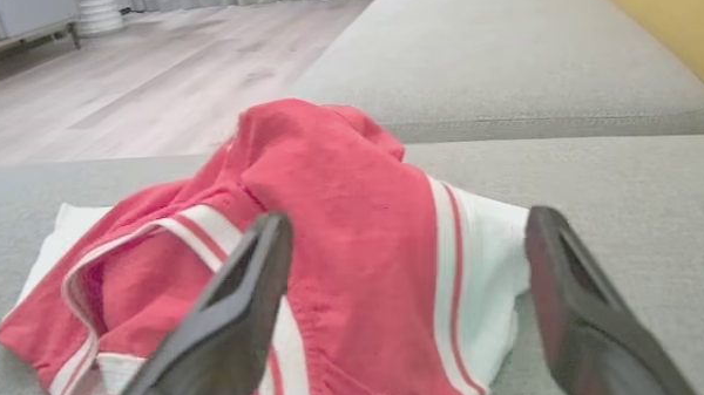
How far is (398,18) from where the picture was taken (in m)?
1.028

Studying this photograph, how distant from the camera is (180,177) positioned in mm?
478

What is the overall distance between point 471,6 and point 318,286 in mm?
937

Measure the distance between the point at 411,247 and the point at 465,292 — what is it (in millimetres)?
32

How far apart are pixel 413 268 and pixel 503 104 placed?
1.524 feet

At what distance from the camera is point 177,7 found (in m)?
3.899

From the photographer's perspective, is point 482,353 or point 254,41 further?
point 254,41

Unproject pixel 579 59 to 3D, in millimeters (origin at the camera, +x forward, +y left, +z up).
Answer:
(716, -291, 177)

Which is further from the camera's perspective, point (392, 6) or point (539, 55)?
point (392, 6)

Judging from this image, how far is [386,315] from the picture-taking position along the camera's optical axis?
0.214 metres

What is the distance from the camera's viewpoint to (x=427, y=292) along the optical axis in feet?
0.740

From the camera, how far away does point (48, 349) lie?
0.282 meters

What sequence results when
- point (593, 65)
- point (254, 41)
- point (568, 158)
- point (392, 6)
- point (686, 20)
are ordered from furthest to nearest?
point (254, 41) > point (392, 6) > point (686, 20) > point (593, 65) > point (568, 158)

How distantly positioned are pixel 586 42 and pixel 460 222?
646mm

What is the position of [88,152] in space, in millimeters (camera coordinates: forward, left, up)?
(1664, 726, 124)

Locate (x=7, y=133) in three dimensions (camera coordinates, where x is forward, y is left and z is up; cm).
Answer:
(191.4, 108.8, 20.6)

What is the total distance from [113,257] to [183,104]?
70.98 inches

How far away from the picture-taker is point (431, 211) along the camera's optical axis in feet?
0.768

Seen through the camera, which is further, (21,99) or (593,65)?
(21,99)

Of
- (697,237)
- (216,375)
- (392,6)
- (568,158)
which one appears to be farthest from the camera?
(392,6)

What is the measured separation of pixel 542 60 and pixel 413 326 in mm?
585

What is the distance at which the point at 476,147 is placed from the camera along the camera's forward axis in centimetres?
46.7

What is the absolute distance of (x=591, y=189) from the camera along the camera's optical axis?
37.2 cm
